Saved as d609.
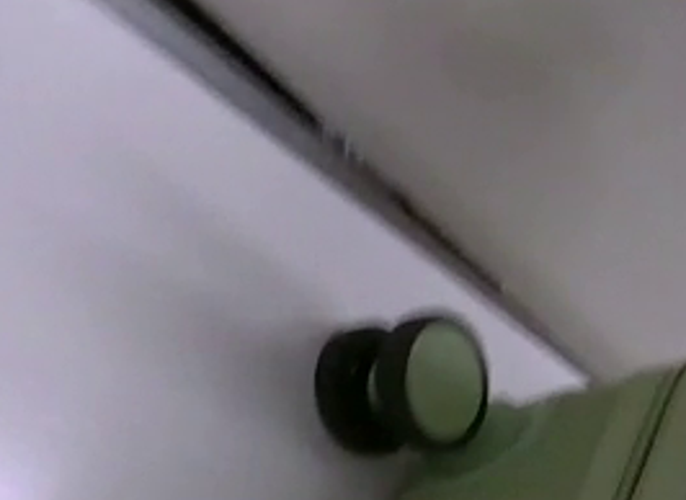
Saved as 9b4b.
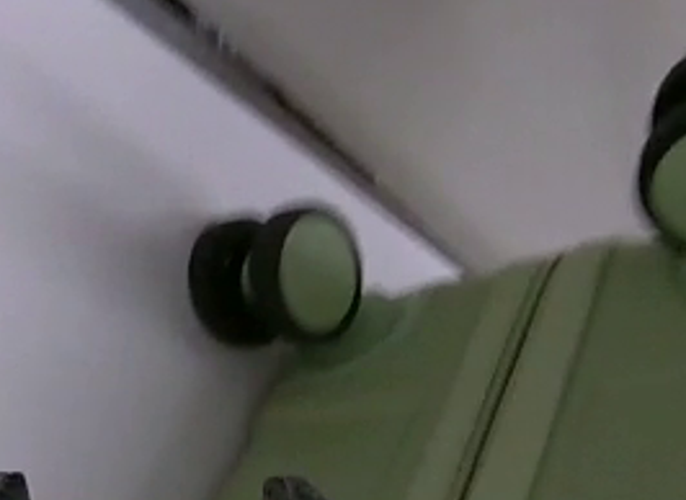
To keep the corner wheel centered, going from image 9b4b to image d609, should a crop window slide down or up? down
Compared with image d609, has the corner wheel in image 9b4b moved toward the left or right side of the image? left
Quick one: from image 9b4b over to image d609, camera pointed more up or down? up
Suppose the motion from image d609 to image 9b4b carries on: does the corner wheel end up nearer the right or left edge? left
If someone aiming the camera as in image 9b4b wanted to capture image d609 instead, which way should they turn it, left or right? left
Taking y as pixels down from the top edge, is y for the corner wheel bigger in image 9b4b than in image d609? no
